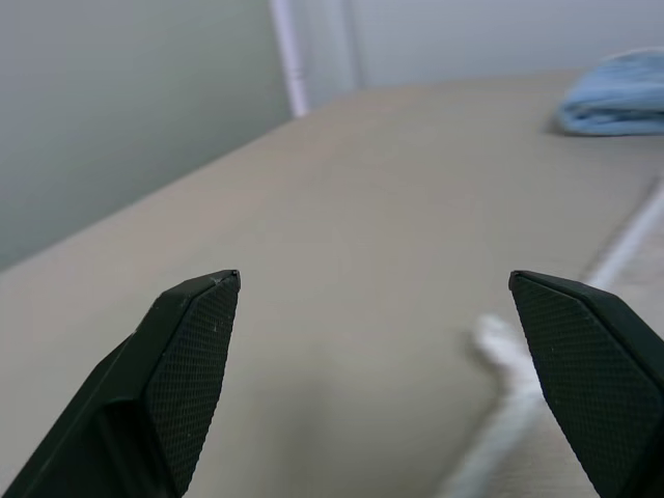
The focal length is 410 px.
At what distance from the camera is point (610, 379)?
0.07 meters

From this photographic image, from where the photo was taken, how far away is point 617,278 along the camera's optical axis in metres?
0.20

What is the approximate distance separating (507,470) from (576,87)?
0.38m

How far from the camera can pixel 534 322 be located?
0.09 m

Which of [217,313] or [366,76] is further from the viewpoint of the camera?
[366,76]

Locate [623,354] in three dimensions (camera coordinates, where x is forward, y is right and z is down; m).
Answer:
(0.063, 0.045, 0.016)

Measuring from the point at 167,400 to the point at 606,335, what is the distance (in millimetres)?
71

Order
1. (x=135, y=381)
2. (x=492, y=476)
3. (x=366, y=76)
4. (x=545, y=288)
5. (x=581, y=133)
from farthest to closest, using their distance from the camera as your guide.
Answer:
1. (x=366, y=76)
2. (x=581, y=133)
3. (x=492, y=476)
4. (x=545, y=288)
5. (x=135, y=381)

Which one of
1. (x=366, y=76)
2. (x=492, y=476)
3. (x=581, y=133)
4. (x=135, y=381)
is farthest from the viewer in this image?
(x=366, y=76)

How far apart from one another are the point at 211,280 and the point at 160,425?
3.5cm

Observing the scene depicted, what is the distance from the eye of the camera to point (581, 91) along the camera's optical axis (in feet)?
1.24

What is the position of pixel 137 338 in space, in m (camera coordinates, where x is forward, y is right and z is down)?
(0.067, -0.032, 0.015)

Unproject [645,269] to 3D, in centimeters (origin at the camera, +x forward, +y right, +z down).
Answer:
(20.6, 15.9, 0.9)

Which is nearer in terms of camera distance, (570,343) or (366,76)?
(570,343)

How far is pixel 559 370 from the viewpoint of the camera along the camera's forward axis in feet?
0.27

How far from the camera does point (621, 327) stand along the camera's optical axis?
0.07m

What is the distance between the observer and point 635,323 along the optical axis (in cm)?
6.8

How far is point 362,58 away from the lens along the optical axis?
3.154ft

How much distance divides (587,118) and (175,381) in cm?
44.2

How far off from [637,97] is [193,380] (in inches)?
17.10

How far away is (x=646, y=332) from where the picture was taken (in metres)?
0.07

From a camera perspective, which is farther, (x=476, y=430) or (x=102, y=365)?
(x=476, y=430)
